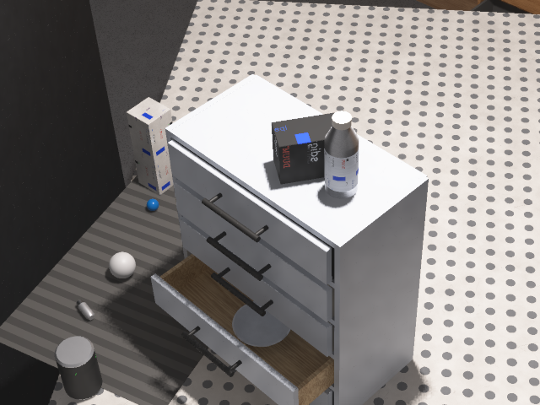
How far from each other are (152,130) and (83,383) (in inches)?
23.51

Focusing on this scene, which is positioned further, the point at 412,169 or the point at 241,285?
the point at 241,285

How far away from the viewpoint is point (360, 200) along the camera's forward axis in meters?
1.641

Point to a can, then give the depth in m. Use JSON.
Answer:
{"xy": [78, 367], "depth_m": 1.898}

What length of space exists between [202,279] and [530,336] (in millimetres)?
663

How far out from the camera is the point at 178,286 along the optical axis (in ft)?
6.582

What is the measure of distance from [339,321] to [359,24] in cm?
134.7

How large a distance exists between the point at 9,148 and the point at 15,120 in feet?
0.254

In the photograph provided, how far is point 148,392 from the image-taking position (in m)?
1.975

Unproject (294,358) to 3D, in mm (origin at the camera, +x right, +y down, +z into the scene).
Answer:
(46, 287, 1884)

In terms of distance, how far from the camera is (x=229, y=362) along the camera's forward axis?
187.8 cm

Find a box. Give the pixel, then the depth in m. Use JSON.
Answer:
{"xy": [151, 144], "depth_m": 2.265}

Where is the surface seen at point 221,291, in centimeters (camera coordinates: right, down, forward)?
(-9.5, 17.5, 200.9)

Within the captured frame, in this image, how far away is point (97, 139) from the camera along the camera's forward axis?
323.2cm

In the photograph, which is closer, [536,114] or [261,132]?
[261,132]

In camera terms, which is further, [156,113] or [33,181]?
[33,181]

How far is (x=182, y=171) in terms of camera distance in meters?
1.803

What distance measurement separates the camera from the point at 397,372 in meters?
1.983

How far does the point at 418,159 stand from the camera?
2425 millimetres
